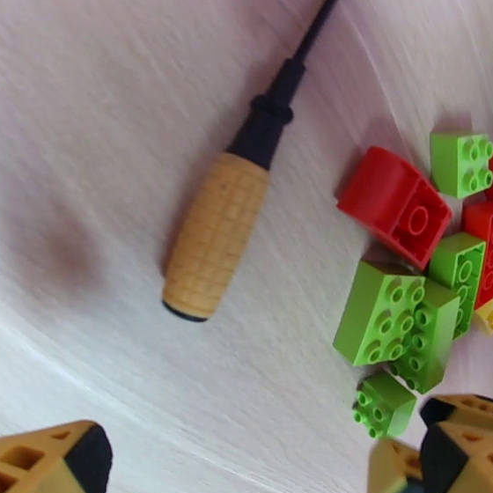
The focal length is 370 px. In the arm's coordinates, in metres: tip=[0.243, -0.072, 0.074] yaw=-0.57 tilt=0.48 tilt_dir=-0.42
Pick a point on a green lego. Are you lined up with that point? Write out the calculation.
Green lego: pixel (461, 172)
Where the gripper would land: (189, 327)
Error right in the image ≈ 0.133 m
Error up in the image ≈ 0.061 m
Image right, in the arm's axes = (cos(yaw), sin(yaw)) = (cos(-0.57), sin(-0.57)) = (0.842, -0.540)
Image up, in the arm's axes = (-sin(yaw), cos(yaw)) = (0.540, 0.842)
Move = error right × image right + error up × image up = 0.133 × (0.842, -0.540) + 0.061 × (0.540, 0.842) = (0.145, -0.020) m
Goal = tip + move = (0.243, -0.072) + (0.145, -0.020) = (0.388, -0.092) m
Distance to move = √(0.145² + (-0.020)²) = 0.146 m
Lined up (within 0.02 m)? 0.146 ≥ 0.02, so no
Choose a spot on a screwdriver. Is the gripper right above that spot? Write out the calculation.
Screwdriver: pixel (217, 229)
Where the gripper would land: (189, 327)
Error right in the image ≈ 0.006 m
Error up in the image ≈ 0.046 m
Image right, in the arm's axes = (cos(yaw), sin(yaw)) = (cos(-0.57), sin(-0.57)) = (0.842, -0.540)
Image up, in the arm's axes = (-sin(yaw), cos(yaw)) = (0.540, 0.842)
Move = error right × image right + error up × image up = 0.006 × (0.842, -0.540) + 0.046 × (0.540, 0.842) = (0.030, 0.035) m
Goal = tip + move = (0.243, -0.072) + (0.030, 0.035) = (0.273, -0.037) m
Distance to move = √(0.030² + 0.035²) = 0.046 m
Lined up (within 0.02 m)? 0.046 ≥ 0.02, so no
